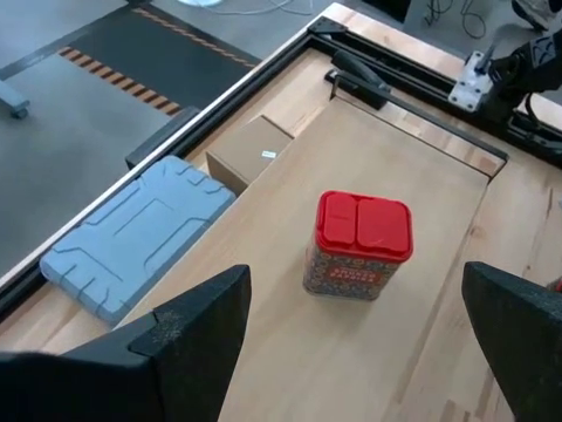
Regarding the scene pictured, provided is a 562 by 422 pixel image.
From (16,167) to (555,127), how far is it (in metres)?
1.71

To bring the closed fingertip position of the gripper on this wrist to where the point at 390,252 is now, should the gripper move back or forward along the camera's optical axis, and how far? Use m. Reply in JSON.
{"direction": "forward", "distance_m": 0.135}

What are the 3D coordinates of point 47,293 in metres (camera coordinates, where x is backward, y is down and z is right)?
(-0.444, 0.092, -0.258)

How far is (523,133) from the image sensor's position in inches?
24.69

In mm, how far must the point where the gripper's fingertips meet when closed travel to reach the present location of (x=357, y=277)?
170

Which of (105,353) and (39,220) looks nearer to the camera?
(105,353)

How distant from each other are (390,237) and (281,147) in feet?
1.00

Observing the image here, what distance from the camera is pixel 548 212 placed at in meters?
0.56

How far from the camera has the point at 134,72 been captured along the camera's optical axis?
1.86 metres

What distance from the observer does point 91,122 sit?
1655 millimetres

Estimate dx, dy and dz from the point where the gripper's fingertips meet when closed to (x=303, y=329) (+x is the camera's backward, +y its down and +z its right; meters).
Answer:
(-0.184, 0.072, -0.003)

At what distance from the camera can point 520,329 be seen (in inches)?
2.93

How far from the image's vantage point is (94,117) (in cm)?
167.3

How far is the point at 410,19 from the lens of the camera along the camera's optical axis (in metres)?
2.25

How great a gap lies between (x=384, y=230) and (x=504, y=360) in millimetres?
171

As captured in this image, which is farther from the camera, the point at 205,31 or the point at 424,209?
the point at 205,31

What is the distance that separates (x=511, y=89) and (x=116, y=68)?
1.77 metres

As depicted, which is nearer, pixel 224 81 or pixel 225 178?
pixel 225 178

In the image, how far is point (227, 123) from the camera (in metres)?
0.61

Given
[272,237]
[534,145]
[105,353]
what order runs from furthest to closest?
[534,145] → [272,237] → [105,353]

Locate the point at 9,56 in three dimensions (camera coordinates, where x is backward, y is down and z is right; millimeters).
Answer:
(-1844, -701, -1227)

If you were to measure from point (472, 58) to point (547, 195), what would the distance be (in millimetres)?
329

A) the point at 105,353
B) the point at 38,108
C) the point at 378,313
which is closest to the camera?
the point at 105,353

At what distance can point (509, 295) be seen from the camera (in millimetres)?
78

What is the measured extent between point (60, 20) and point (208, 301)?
2.44m

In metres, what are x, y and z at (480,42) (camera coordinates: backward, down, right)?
(-2.255, -1.052, 1.249)

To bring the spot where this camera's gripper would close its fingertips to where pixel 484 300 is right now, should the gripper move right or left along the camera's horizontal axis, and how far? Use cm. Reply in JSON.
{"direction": "right", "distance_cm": 2.9}
